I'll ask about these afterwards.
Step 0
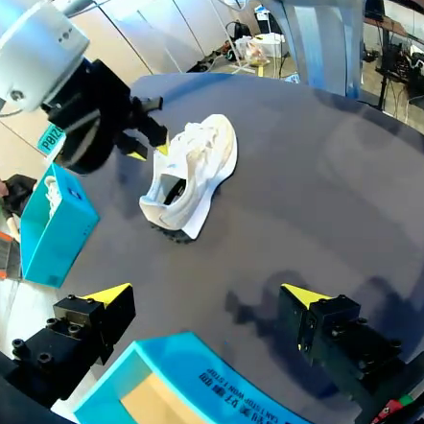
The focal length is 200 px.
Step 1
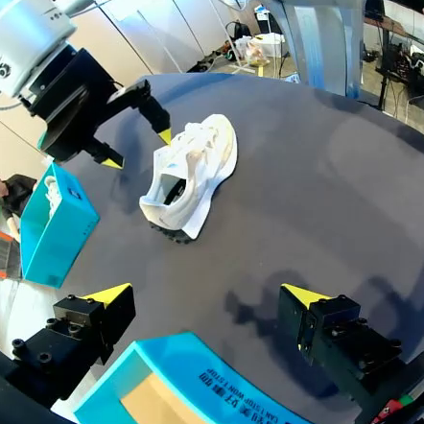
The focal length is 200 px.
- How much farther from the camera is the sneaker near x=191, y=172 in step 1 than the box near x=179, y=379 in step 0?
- 15.6 centimeters.
